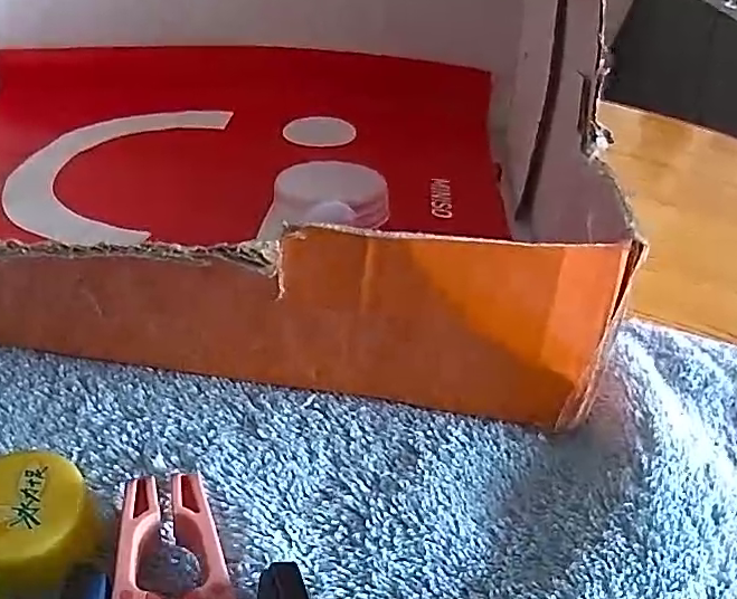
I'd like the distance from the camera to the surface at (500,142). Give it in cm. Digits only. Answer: 30.3
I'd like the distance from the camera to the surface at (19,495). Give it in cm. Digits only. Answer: 11.8
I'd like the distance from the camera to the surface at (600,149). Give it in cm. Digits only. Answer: 19.2
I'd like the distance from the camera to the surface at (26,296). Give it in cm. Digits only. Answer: 14.7
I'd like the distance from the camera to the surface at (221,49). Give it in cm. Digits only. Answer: 31.7
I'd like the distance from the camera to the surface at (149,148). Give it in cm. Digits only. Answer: 28.0
